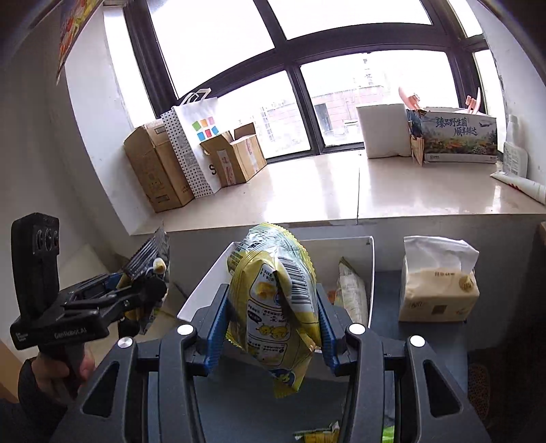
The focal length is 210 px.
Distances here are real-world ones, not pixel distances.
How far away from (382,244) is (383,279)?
75 millimetres

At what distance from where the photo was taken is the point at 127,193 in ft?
2.57

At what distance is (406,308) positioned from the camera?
26.0 centimetres

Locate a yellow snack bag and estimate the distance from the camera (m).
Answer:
[276,307], 0.087 m

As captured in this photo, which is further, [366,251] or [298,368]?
[366,251]

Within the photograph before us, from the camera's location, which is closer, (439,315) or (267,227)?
(267,227)

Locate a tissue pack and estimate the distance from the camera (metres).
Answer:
(440, 289), 0.224 metres

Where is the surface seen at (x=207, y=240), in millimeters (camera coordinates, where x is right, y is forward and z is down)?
(-169, 565, 14)

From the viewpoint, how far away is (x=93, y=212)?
879 millimetres

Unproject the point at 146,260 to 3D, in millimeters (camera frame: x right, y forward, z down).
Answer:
(-96, 144, 19)

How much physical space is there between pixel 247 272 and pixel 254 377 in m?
0.30

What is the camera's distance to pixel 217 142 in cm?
71.0

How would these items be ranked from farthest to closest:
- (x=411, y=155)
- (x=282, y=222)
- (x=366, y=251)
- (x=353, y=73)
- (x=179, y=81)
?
1. (x=179, y=81)
2. (x=353, y=73)
3. (x=411, y=155)
4. (x=282, y=222)
5. (x=366, y=251)

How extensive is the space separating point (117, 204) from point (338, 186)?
0.88 metres

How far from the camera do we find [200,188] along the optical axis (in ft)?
2.68

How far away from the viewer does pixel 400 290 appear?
322mm

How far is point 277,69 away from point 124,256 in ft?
4.12

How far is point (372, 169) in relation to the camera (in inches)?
20.59

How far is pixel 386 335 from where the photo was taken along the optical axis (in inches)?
10.92
